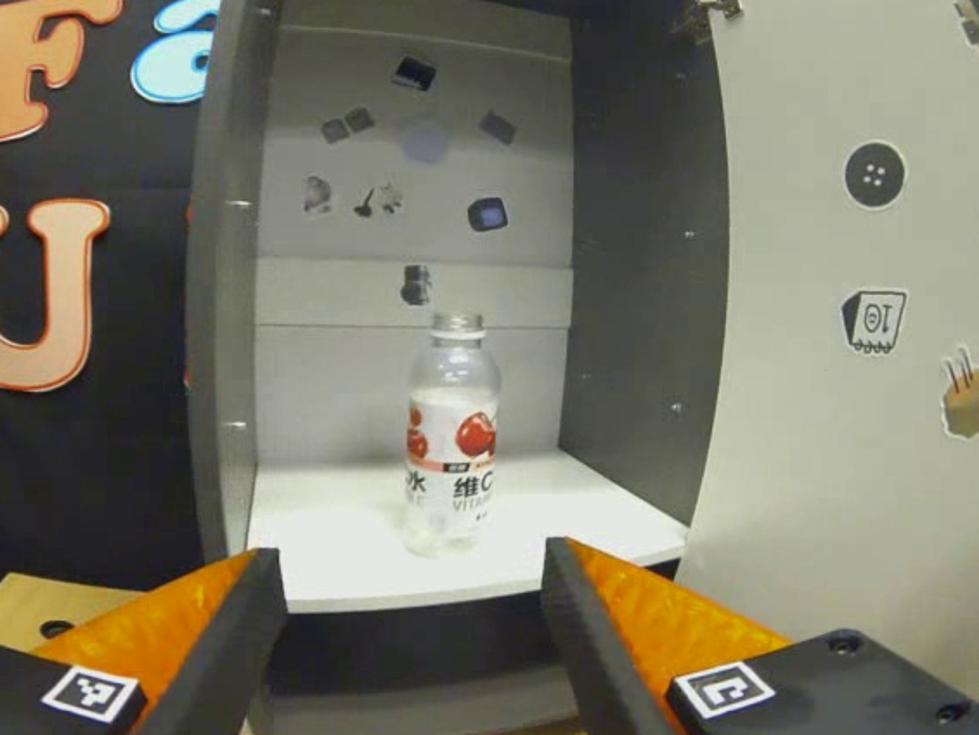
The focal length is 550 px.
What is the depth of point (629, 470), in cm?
50.3
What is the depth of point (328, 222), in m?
0.60
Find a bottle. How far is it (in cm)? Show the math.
Pixel: (454, 368)
Endpoints: (408, 432), (496, 437)
Size in pixels = sqrt((496 - 408)^2 + (437 - 432)^2) = 88 px
Real size: about 6.2 cm
Depth = focal length * real size / size in pixels = 550 * 6.2 / 88 = 38.8 cm
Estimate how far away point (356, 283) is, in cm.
59.9
